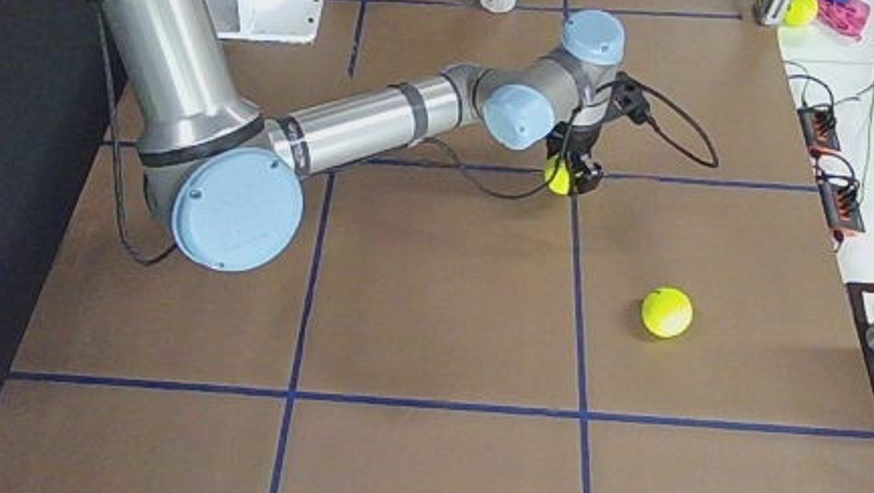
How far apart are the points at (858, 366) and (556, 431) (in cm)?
44.1
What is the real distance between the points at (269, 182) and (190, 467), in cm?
50.4
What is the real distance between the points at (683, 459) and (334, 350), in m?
0.491
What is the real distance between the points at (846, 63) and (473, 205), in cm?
88.7
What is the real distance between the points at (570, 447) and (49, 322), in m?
0.759
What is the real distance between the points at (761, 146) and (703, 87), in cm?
15.2
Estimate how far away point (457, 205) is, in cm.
119.7
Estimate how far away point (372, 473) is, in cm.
96.2
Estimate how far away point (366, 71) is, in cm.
136.8
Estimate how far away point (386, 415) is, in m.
1.004
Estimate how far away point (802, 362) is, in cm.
105.1
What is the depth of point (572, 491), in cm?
94.9
